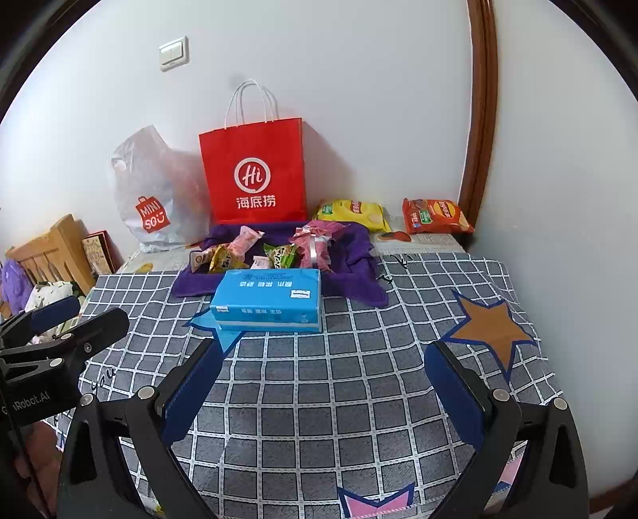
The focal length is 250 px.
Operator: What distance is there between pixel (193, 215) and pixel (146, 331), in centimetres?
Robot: 31.3 centimetres
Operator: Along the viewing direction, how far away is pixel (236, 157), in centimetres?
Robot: 47.5 centimetres
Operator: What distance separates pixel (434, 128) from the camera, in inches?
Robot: 20.6 inches
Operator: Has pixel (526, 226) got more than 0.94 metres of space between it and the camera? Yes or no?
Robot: no
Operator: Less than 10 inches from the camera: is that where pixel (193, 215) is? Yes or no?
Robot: no
